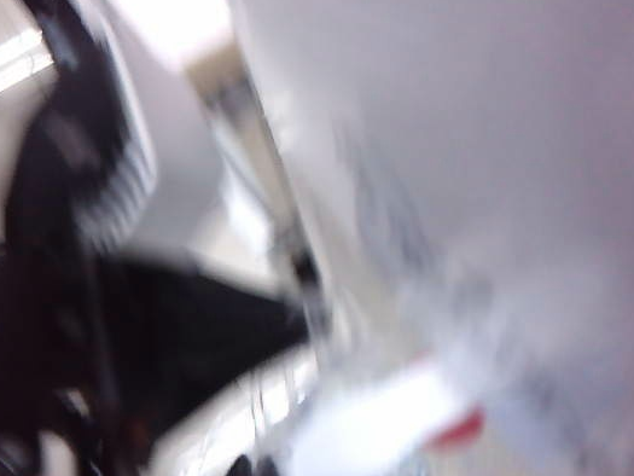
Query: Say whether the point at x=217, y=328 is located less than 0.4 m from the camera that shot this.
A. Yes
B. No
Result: A
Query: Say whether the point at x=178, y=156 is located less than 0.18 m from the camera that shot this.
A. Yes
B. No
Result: A
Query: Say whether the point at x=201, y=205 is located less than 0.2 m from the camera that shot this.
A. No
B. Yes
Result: B
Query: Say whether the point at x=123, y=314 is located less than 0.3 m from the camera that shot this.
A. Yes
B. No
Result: A
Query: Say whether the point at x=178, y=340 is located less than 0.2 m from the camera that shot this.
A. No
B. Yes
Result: B
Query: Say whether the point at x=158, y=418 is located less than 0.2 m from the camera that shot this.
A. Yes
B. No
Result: A
